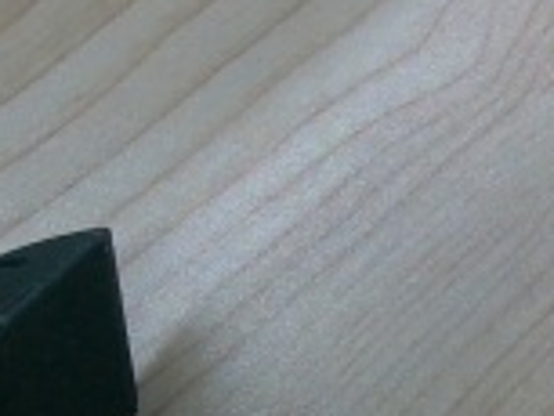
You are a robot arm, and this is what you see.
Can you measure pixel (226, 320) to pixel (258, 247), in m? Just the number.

0.009

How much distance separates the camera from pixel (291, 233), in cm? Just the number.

8.7

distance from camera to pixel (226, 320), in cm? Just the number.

8.3

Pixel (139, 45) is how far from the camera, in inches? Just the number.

4.0

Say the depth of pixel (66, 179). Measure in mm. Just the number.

95

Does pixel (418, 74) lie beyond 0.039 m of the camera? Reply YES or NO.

YES

